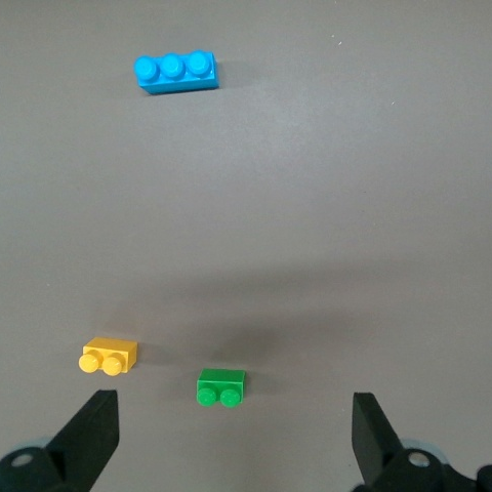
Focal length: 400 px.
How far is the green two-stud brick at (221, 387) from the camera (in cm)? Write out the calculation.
Real size ≈ 6.3 cm
Edges: (197, 386), (243, 389)
Apparent size = √((243 - 197)² + (389 - 386)²) = 46 px
Distance from the camera = focal length × real size / apparent size = 400 × 6.3 / 46 = 54.8 cm
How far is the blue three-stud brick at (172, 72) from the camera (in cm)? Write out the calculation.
Real size ≈ 9.3 cm
Edges: (137, 76), (215, 68)
Apparent size = √((215 - 137)² + (76 - 68)²) = 78 px
Distance from the camera = focal length × real size / apparent size = 400 × 9.3 / 78 = 47.7 cm
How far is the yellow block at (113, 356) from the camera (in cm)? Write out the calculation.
Real size ≈ 7.0 cm
Edges: (83, 354), (136, 359)
Apparent size = √((136 - 83)² + (359 - 354)²) = 53 px
Distance from the camera = focal length × real size / apparent size = 400 × 7.0 / 53 = 52.8 cm
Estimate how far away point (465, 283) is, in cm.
54.9
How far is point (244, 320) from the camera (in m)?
0.564
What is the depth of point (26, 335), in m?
0.576
